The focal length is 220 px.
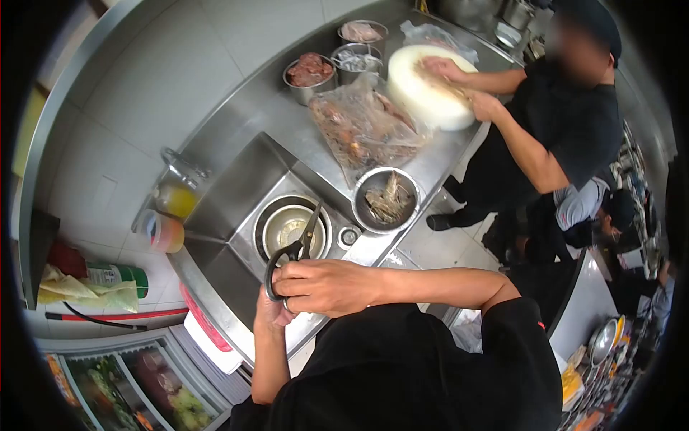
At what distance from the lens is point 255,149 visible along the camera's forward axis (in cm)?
99.1

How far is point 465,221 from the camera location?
1.220 meters

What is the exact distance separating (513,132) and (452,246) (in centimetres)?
98.7

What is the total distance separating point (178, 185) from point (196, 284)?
0.325m

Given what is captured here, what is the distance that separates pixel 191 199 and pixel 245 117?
1.166 ft

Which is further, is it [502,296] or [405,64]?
[405,64]

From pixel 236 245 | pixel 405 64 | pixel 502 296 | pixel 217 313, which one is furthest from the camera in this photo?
pixel 236 245

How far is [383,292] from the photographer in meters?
0.267

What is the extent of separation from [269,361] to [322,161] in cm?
54.8

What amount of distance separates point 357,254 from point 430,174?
0.320 metres

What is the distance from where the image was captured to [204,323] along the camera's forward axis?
732 mm

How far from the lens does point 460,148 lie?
0.682 m

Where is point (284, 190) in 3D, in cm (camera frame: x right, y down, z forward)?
(-27.8, -9.0, 96.6)

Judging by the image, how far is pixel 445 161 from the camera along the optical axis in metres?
0.647

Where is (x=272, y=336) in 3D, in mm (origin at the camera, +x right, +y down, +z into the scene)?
(-123, 209, 309)

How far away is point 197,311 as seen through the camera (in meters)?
0.736

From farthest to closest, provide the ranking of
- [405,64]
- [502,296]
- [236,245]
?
[236,245] → [405,64] → [502,296]

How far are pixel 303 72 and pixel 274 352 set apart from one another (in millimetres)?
748

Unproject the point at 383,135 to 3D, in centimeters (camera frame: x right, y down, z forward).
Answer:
(9.0, -18.0, 50.3)

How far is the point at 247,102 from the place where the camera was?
27.96 inches

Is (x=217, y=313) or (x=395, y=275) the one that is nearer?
(x=395, y=275)

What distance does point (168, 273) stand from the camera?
0.771m
